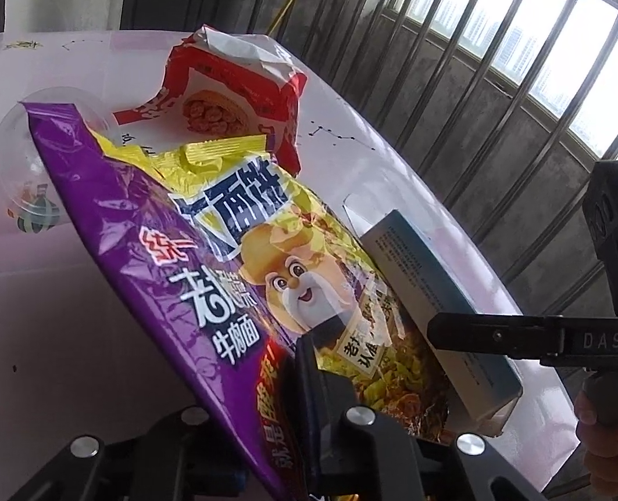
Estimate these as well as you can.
Operator: What depth does the camera see pixel [132, 118] at? Roughly is fine. Answer in a sentence.
Robot: The range from the camera to pixel [132, 118] is 11 inches.
Operator: How far away from the viewer does pixel [93, 308] sit? Roughly is fine. Answer in a sentence.
Robot: Pixel [93, 308] sits 6 inches from the camera.
Operator: How much distance separates the camera from pixel [13, 450]? Roughly is fine. Answer in a sentence.
Robot: From the viewpoint of this photo, pixel [13, 450] is 4 inches away.
Operator: Say which is nearer to the lens: pixel [99, 296] or pixel [136, 8]. Answer in a sentence.
Robot: Looking at pixel [99, 296] and pixel [136, 8], what sits nearer the lens is pixel [99, 296].
Operator: Estimate the camera's range to pixel [42, 191]. Roughly is fine. Answer in a sentence.
Robot: Pixel [42, 191] lies at roughly 8 inches from the camera.
Operator: is pixel [426, 206] closer than 20 inches to the camera
(Y/N)
Robot: Y
Operator: Calculate the distance from pixel [426, 206] to pixel [132, 118]. Roughly is fine. Answer in a sentence.
Robot: Measured in 3D, the distance from pixel [426, 206] to pixel [132, 118] is 11 inches.
